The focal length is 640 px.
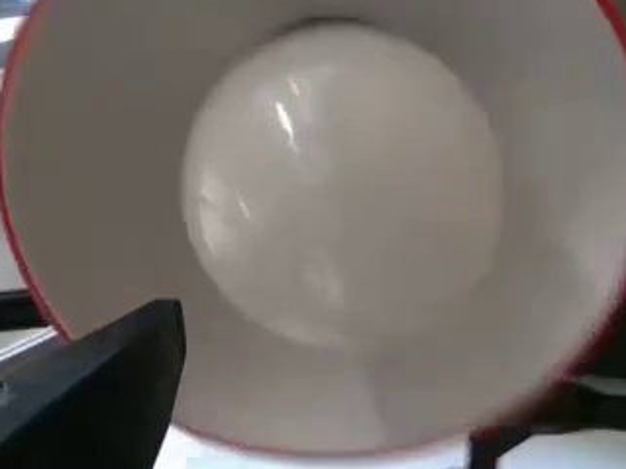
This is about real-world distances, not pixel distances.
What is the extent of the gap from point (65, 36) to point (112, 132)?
21 millimetres

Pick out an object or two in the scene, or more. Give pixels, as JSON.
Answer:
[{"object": "white bowl", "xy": [338, 179]}]

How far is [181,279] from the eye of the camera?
145 millimetres

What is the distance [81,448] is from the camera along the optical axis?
0.253 feet

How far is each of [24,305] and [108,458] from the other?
2.156 ft

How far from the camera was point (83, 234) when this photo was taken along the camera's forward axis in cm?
13.5

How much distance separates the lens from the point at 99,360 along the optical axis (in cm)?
8.2

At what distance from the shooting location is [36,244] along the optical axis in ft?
0.432

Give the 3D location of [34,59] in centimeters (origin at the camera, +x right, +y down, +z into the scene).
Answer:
(-5.1, -3.2, 11.8)

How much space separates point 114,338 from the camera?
0.090 meters

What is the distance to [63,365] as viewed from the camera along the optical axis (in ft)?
0.264

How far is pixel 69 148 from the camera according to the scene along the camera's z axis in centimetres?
12.9

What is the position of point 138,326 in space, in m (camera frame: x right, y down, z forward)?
(-0.025, 0.013, 0.094)
